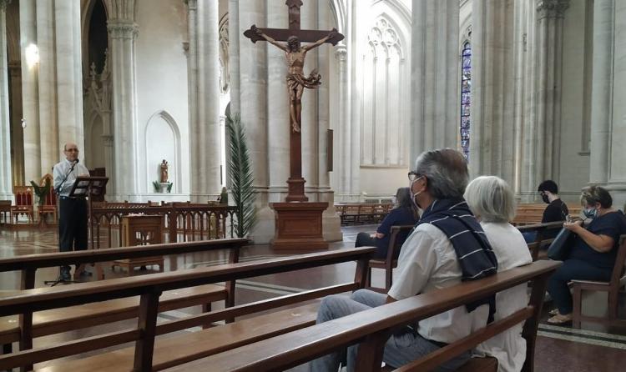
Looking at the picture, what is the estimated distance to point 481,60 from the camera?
1382 centimetres

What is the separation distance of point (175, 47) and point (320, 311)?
996 inches

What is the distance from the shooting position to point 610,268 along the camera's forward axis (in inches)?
173

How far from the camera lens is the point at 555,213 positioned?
642 centimetres

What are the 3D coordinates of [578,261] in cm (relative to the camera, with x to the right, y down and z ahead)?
(252, 72, 447)

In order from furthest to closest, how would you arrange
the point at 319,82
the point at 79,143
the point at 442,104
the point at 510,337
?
the point at 79,143 → the point at 442,104 → the point at 319,82 → the point at 510,337

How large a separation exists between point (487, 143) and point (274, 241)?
26.0 feet

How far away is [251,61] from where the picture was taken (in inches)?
424

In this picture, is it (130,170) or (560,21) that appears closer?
(560,21)

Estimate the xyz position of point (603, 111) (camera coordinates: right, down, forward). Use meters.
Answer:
(4.45, -1.15, 7.23)

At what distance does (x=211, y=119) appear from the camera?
698 inches

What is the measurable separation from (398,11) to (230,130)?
2509 centimetres

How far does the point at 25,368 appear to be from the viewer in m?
2.67

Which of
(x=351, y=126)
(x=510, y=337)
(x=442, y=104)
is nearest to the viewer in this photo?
(x=510, y=337)

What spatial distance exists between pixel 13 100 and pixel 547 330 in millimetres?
34782

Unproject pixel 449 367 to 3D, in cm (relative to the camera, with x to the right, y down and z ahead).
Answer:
(62, 82, 213)

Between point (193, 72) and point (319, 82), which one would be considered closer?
point (319, 82)

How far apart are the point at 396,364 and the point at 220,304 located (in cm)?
337

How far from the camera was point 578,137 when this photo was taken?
58.4 ft

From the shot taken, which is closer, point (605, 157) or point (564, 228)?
point (564, 228)

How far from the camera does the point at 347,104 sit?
89.8 feet

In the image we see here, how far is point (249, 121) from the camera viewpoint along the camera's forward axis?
35.3ft

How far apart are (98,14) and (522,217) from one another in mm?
26559
